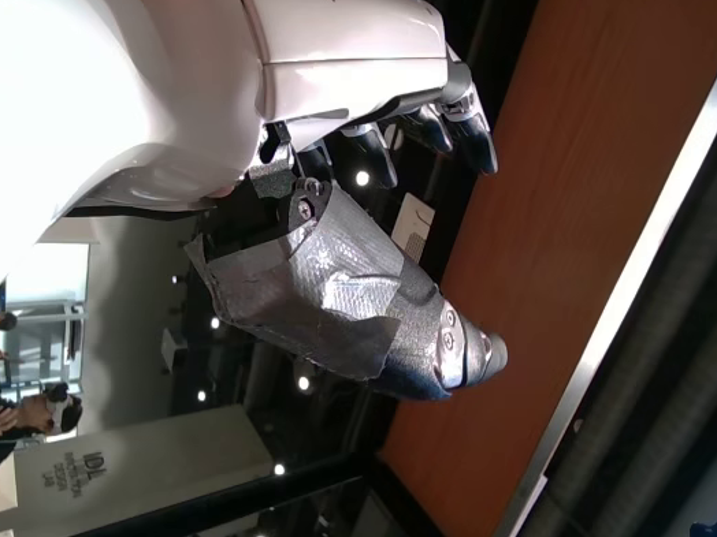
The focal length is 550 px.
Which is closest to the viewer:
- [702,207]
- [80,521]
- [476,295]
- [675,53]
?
[675,53]

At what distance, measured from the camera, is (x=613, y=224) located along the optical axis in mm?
573

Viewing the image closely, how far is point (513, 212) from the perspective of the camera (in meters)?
0.695

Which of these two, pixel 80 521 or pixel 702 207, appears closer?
pixel 702 207

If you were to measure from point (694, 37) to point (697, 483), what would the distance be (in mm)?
2732

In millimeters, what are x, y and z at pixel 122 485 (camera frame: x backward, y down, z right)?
(-5027, 1973, -2138)

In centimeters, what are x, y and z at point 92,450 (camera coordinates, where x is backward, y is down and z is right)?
(-527.7, 173.0, -252.8)

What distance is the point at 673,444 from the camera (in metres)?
2.611

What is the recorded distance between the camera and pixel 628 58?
556mm

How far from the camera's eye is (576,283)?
2.014 ft

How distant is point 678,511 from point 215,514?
2682mm

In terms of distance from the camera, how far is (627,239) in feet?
1.834

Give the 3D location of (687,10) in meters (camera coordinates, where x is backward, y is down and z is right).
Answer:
(-0.503, -0.254, 0.323)

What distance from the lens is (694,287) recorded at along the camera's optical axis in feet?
8.262

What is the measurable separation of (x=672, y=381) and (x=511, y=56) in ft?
8.217

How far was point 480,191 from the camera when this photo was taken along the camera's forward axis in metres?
0.744

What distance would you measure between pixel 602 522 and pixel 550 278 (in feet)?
9.454

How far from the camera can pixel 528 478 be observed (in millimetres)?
690

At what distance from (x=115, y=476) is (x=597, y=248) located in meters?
5.503

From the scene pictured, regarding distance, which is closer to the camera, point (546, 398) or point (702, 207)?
point (546, 398)

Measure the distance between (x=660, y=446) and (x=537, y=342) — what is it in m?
2.519

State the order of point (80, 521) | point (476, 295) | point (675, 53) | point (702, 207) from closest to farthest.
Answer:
point (675, 53) < point (476, 295) < point (702, 207) < point (80, 521)
